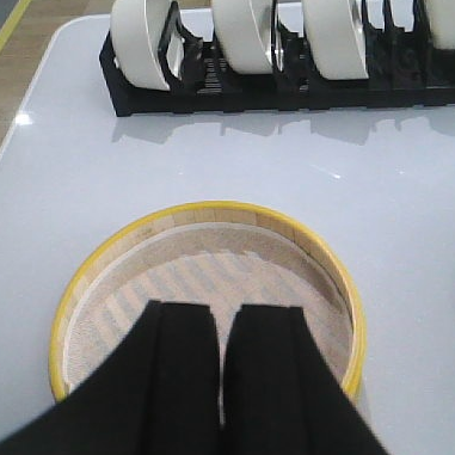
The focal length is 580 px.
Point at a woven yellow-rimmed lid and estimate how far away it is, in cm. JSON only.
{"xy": [221, 256], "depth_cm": 49.4}
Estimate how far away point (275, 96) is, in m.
0.628
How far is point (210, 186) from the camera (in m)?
0.578
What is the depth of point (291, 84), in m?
0.626
